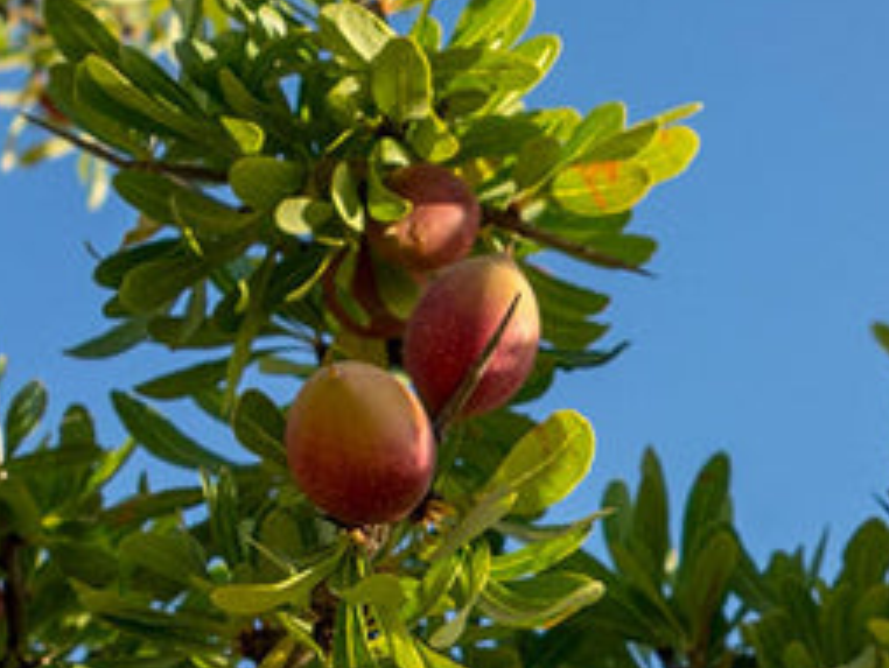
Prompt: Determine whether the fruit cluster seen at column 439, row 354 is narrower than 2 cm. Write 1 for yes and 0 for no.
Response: 0

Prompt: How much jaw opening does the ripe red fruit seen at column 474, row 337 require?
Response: Around 2.3 cm.

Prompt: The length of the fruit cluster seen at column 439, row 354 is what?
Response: Around 6.1 cm.

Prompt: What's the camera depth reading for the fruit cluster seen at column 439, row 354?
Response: Around 55.0 cm.

